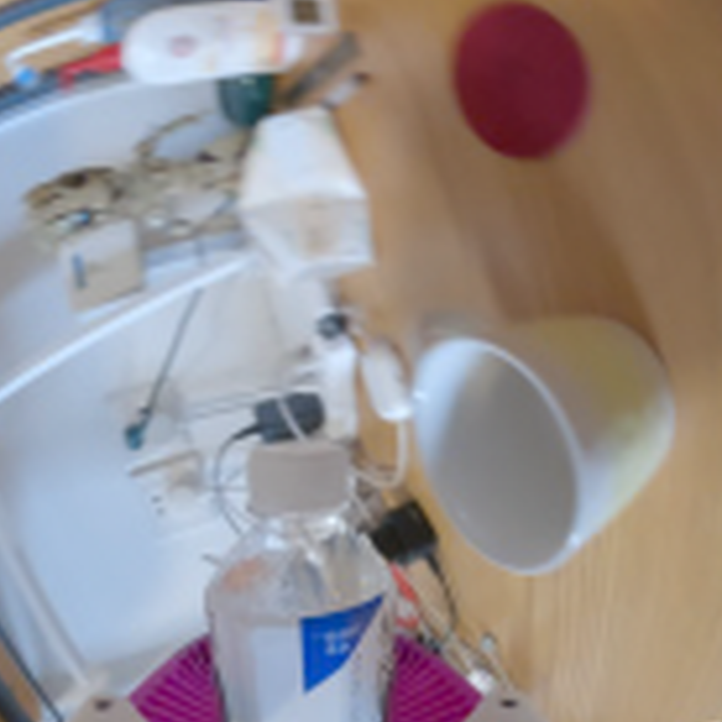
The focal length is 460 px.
[request] Depth reading at the white cup at (541, 431), in cm? Digits only.
[reply] 19.8
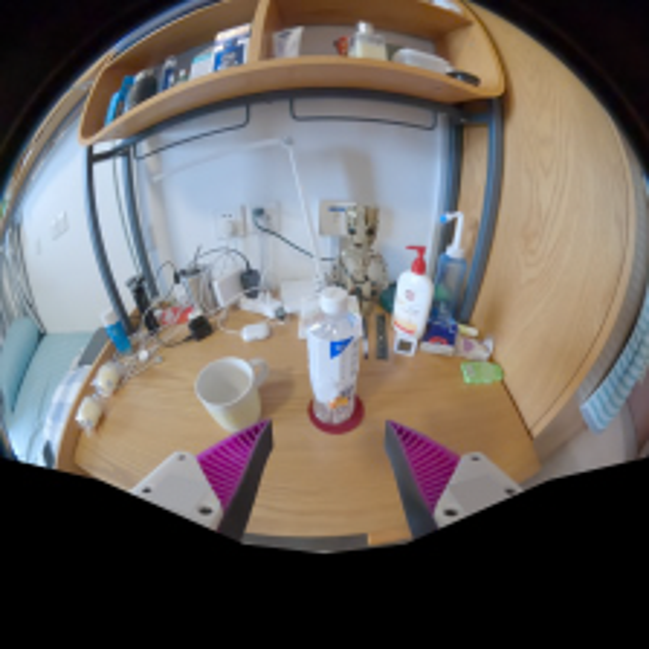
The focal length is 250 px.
[request] Depth reading at the blue label at (331, 357), in cm? Digits only.
[reply] 28.0
